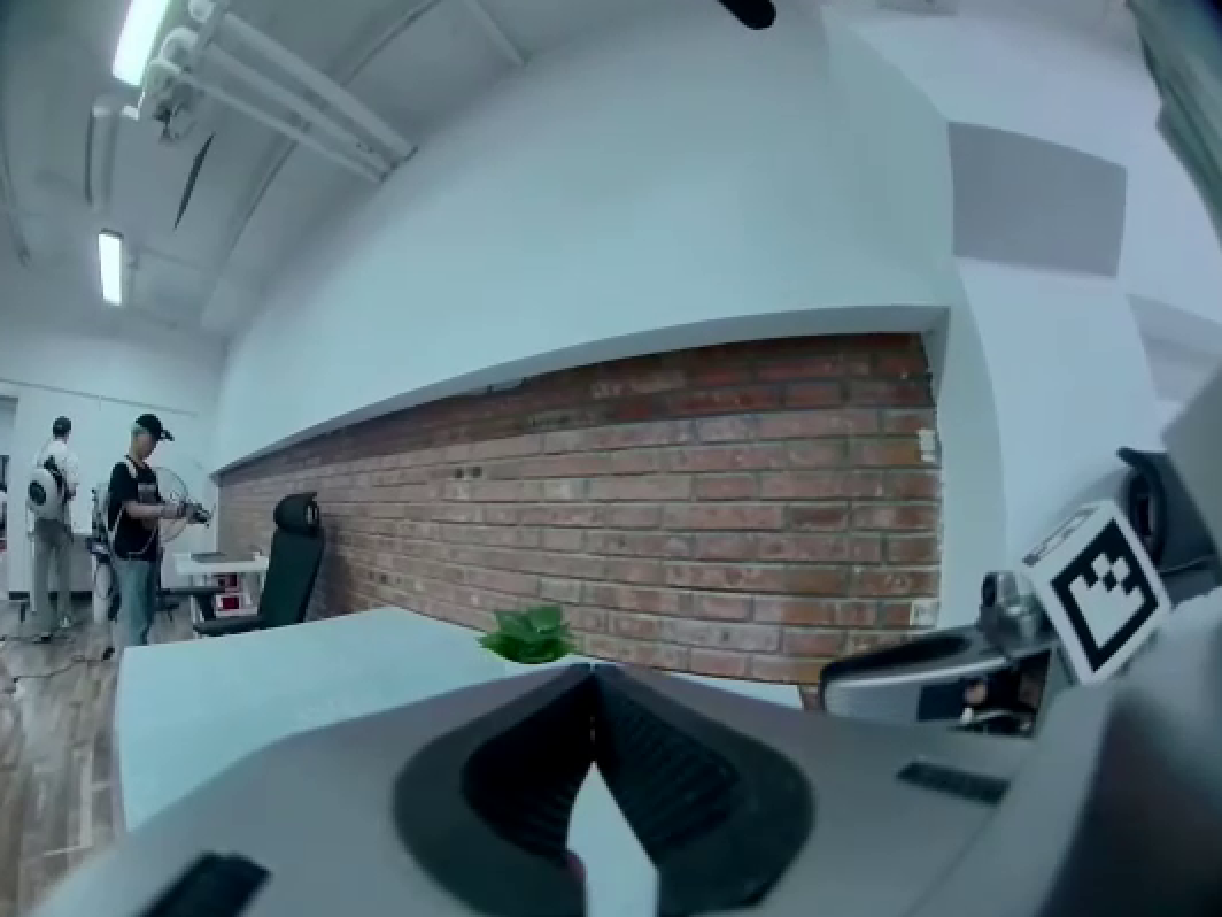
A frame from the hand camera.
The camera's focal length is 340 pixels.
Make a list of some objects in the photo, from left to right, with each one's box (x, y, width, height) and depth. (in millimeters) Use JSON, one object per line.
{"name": "black office chair", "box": [195, 492, 129, 145], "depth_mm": 1147}
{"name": "green plant", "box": [480, 607, 94, 57], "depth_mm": 545}

